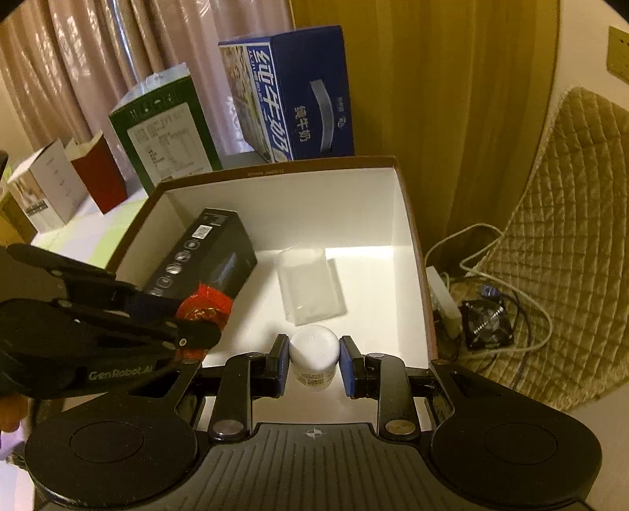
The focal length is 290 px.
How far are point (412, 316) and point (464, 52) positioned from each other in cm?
47.6

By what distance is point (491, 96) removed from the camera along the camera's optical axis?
15.91 inches

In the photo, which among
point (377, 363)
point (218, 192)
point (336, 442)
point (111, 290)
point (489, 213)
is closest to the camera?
point (336, 442)

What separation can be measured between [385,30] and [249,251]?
1.322ft

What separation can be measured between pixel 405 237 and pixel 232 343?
0.188 metres

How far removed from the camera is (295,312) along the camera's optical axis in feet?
0.941

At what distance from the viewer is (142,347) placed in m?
0.112

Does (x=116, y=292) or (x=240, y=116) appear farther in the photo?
(x=240, y=116)

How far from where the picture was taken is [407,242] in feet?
0.683

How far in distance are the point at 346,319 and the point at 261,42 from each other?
0.314 metres

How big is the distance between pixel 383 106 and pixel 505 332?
511mm

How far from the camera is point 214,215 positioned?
279 mm

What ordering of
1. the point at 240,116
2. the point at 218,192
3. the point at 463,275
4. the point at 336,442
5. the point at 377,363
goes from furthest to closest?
the point at 463,275, the point at 240,116, the point at 218,192, the point at 377,363, the point at 336,442

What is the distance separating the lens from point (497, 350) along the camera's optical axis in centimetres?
47.4

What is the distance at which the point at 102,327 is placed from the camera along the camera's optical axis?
10.3cm

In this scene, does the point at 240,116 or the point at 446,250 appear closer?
the point at 240,116

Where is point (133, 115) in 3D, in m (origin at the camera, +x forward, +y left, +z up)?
(0.294, 0.237, 0.207)

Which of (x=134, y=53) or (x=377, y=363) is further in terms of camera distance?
(x=134, y=53)

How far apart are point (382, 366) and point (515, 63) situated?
598mm

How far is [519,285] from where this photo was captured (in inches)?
20.18

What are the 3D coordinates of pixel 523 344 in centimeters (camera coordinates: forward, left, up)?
(48.9, -43.9, -15.0)

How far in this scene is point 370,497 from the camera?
1.51 inches

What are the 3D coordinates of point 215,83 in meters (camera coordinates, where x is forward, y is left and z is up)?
(1.039, 0.428, 0.822)
